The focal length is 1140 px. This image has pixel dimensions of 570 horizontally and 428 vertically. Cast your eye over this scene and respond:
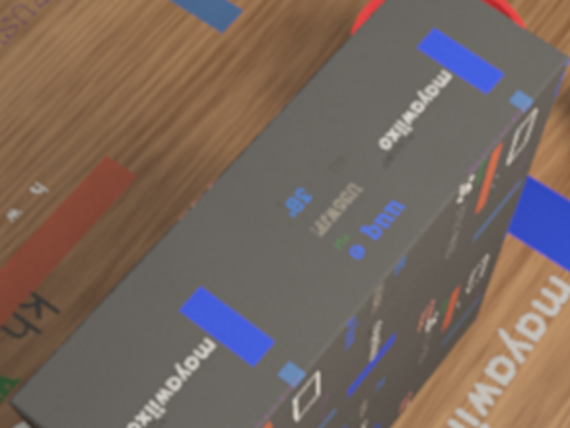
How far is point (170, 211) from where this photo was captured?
531mm

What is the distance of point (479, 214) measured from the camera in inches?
13.79

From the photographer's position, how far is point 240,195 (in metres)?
0.302

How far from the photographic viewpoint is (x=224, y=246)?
29.6cm

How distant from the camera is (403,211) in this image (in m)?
0.299

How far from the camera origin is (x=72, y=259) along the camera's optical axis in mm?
521

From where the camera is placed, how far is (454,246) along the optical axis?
346 mm

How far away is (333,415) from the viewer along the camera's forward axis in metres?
0.347

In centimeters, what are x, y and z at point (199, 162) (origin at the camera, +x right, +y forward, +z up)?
(-4.0, 54.2, 2.4)
